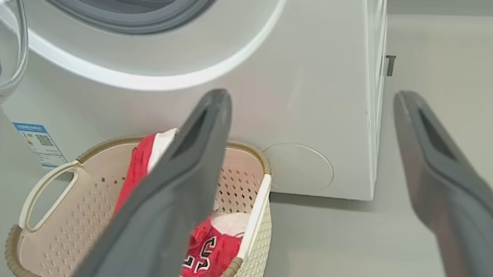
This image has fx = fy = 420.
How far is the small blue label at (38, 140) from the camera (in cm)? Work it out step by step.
Real size ≈ 8.8 cm
Edges: (26, 123), (57, 167)
Size in pixels = √((57 - 26)² + (167 - 123)²) = 54 px
Depth = focal length × real size / size in pixels = 420 × 8.8 / 54 = 68.4 cm
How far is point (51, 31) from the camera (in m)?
0.524
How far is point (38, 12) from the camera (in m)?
0.512
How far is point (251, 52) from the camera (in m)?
0.473
